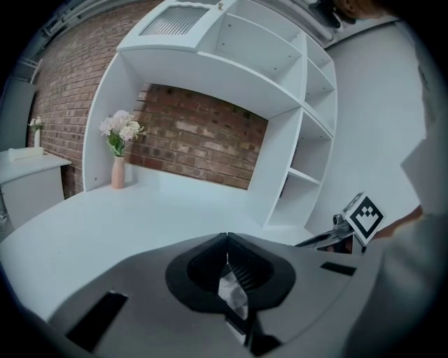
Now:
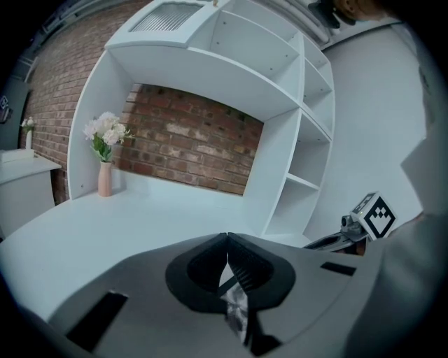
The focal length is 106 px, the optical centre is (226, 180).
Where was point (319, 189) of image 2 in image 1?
[321, 184]
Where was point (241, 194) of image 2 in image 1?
[246, 188]
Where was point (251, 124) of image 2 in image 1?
[256, 122]
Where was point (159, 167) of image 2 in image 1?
[169, 162]
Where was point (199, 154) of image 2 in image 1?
[207, 150]
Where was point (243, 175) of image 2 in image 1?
[248, 171]
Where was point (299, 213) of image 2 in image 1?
[301, 207]
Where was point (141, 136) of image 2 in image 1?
[151, 133]
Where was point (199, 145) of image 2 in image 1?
[207, 141]
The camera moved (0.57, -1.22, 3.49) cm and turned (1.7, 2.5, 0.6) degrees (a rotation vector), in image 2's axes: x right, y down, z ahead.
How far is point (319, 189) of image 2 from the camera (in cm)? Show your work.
Same point in image 1: (321, 184)
Lens distortion: too large to triangulate
Depth by eye: about 41.2 cm
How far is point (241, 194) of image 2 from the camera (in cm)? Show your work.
Same point in image 1: (246, 188)
Lens distortion: small
Corrected for the turn = (246, 188) rotated by (-1.7, -2.5, -0.6) degrees = (241, 191)
Shift in y = 191 - 194 = -3 px, too small to triangulate
Depth by eye: about 65.5 cm
